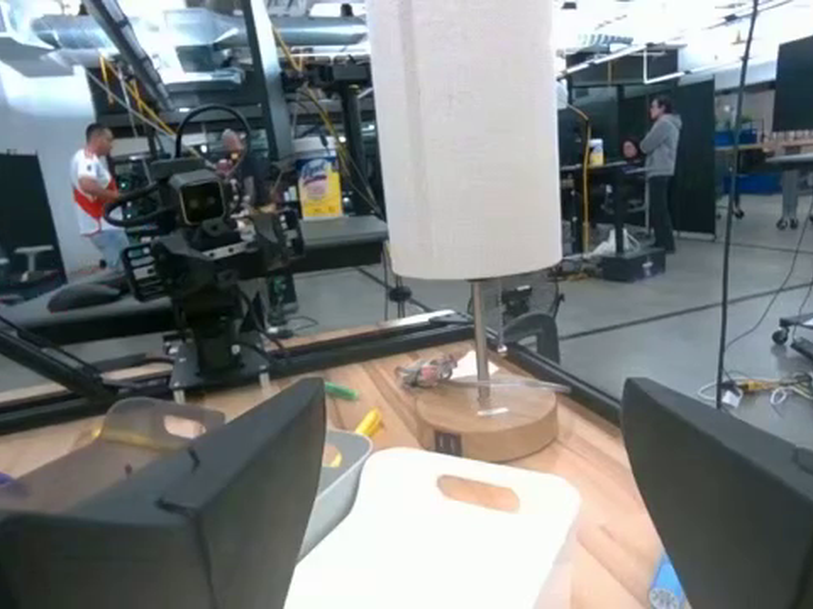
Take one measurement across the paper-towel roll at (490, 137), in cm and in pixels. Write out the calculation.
Actual size: about 13.8 cm
Opposite edges: (380, 141), (557, 135)
Size in the image = sqrt((557 - 380)^2 + (141 - 135)^2) = 177 px
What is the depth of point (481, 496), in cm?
36.9
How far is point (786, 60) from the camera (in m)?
2.718
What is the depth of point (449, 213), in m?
0.418
